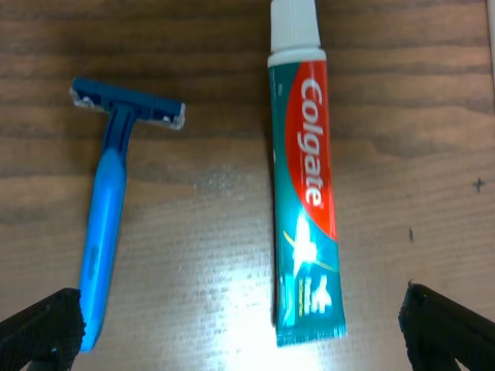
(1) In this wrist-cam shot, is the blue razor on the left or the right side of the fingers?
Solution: left
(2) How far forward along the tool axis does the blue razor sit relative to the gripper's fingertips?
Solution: 53 millimetres
